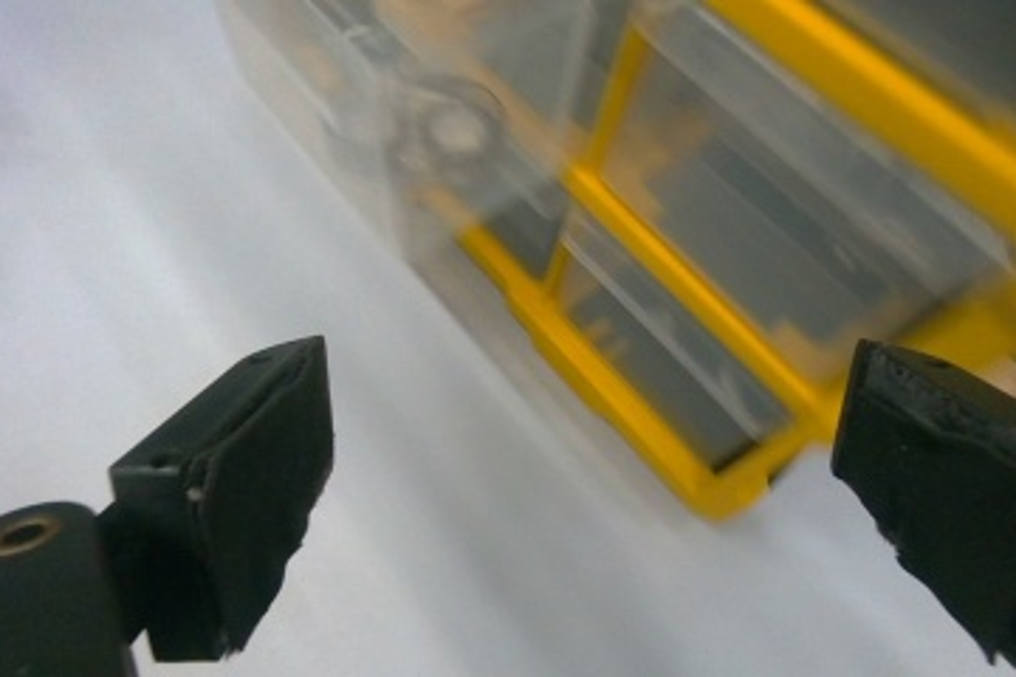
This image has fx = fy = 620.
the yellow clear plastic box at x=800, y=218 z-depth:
18.1 cm
